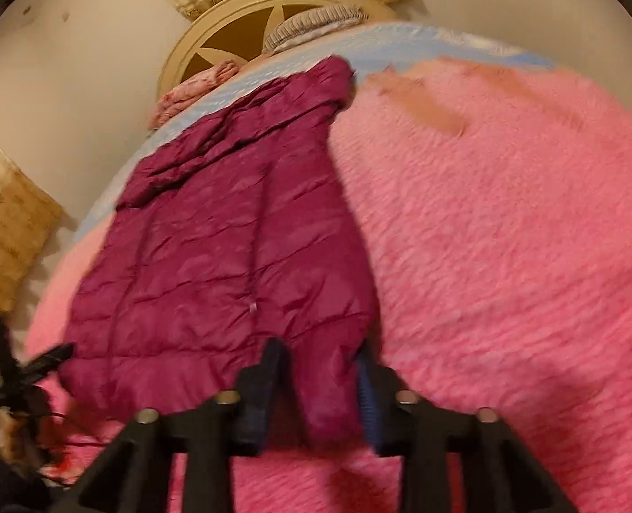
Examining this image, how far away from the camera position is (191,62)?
1.433 metres

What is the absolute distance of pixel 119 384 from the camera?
0.511ft

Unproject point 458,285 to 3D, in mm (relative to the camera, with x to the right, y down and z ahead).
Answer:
(67, 13, 115)

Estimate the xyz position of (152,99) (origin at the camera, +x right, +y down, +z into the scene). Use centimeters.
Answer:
(-131.5, -130.6, 164.5)

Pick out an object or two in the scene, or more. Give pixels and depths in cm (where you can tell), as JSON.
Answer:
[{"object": "jacket", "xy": [205, 258]}, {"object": "blanket", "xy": [510, 258], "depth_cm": 10.9}]

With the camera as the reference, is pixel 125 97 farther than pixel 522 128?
Yes

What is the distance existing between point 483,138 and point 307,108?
0.200 metres

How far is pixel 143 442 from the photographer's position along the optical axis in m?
0.048

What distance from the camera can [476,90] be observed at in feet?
0.729

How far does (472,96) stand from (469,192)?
0.166 meters

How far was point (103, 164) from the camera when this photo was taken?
1.682 m

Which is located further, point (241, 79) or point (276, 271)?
point (241, 79)

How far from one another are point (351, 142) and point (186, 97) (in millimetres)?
1474

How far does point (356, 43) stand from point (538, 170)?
0.736 m

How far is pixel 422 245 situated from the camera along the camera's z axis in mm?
138

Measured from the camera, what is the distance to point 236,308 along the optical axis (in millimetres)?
159

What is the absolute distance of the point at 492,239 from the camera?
0.392 feet

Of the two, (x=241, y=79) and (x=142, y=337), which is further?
(x=241, y=79)
